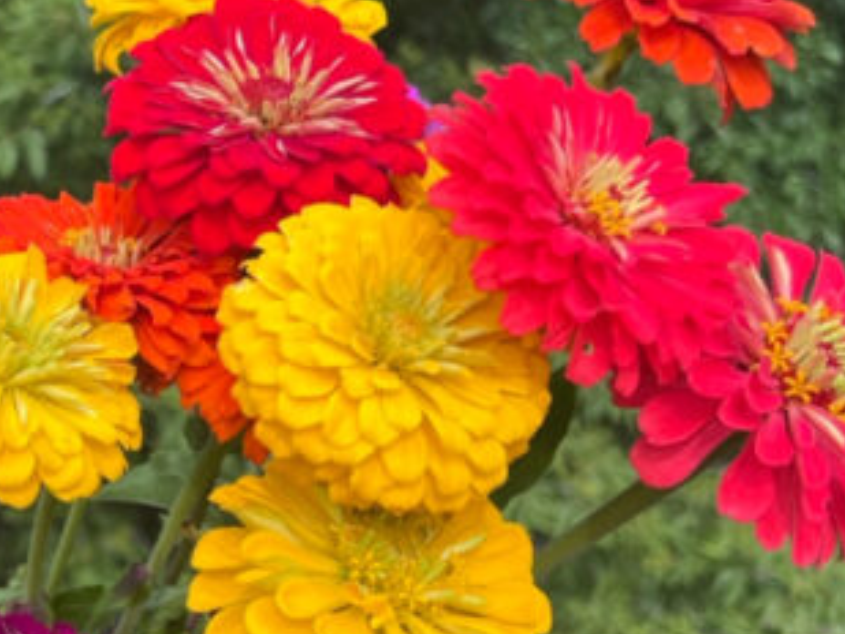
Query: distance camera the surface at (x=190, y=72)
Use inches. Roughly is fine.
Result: 23 in
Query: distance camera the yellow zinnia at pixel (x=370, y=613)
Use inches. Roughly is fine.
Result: 22 in
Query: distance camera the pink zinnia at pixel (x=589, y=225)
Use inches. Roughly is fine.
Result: 21 in
